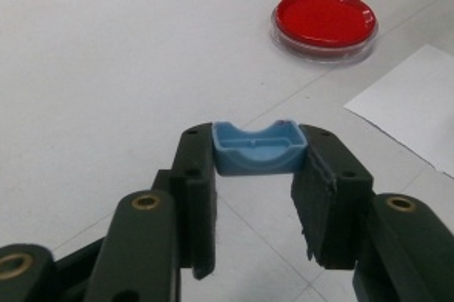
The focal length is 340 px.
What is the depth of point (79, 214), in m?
0.17
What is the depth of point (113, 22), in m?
0.28
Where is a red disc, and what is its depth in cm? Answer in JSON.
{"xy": [327, 23], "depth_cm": 25.1}
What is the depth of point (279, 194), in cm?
17.8
